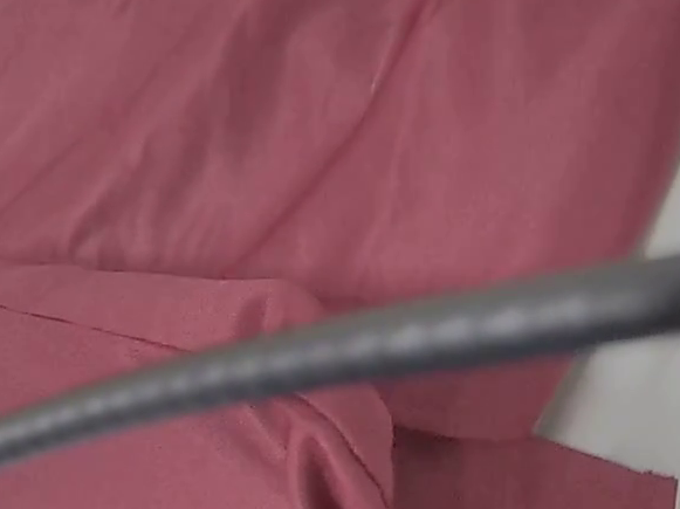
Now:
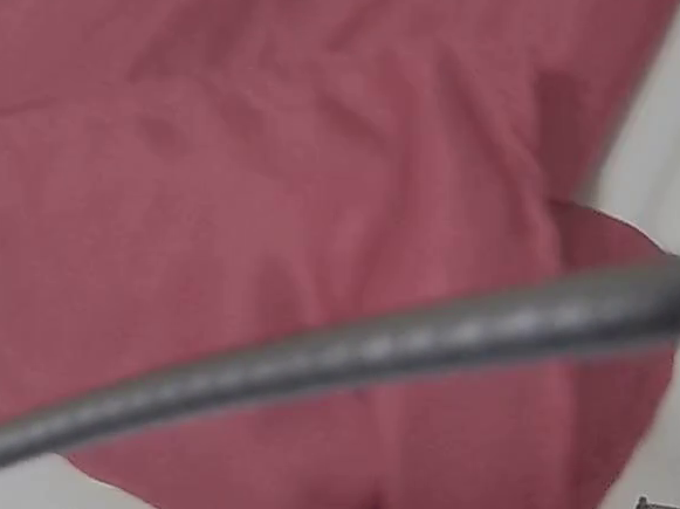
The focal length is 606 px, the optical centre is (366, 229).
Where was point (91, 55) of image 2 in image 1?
[40, 202]
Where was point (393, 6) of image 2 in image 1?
[343, 176]
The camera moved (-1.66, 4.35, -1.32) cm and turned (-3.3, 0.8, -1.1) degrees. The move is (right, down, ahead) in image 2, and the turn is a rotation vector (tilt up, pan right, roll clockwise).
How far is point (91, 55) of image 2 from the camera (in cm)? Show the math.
Match in image 1: (40, 202)
Lens distortion: too large to triangulate
Depth by eye ≈ 22.0 cm
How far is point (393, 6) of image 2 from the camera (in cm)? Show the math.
Match in image 1: (343, 176)
Lens distortion: too large to triangulate
Depth by eye ≈ 17.7 cm
